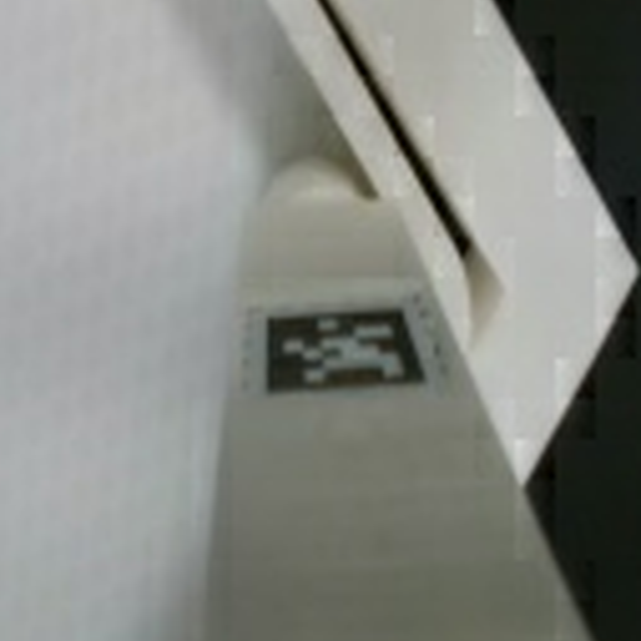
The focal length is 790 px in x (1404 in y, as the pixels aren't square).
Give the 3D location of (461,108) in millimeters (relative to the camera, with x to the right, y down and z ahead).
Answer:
(27, -23, 156)

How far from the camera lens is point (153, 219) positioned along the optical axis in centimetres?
18.4

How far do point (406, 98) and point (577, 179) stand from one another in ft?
0.116

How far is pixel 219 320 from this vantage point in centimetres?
18.8

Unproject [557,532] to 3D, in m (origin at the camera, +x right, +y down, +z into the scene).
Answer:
(0.060, 0.030, 0.201)

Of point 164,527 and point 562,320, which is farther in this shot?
point 164,527

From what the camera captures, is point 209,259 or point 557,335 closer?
point 557,335

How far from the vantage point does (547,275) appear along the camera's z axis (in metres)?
0.160

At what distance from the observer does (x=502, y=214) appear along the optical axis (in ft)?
0.520

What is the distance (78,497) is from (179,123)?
5.6 centimetres

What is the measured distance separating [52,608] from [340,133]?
0.312 ft

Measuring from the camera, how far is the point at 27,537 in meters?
0.191

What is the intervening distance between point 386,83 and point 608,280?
0.050 m

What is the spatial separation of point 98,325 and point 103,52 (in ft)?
0.115

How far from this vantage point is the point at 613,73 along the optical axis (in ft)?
0.616

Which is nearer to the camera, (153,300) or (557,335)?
(557,335)

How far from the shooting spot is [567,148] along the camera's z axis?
0.158 meters

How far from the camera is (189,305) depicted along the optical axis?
0.613 ft

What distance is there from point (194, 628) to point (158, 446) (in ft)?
0.091

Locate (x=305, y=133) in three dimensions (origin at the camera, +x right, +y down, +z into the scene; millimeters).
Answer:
(-3, -24, 183)

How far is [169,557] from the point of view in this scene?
194mm
